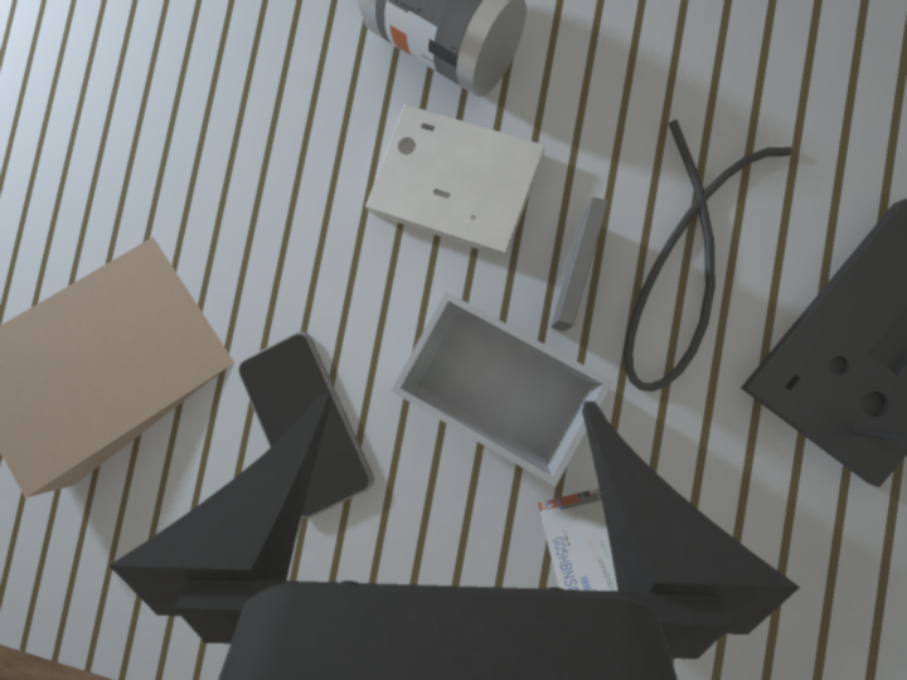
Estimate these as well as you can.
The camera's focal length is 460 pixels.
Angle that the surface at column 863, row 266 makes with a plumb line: 90 degrees
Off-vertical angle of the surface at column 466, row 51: 41 degrees
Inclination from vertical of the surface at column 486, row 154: 90 degrees
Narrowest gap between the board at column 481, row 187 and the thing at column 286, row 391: 11.5 cm
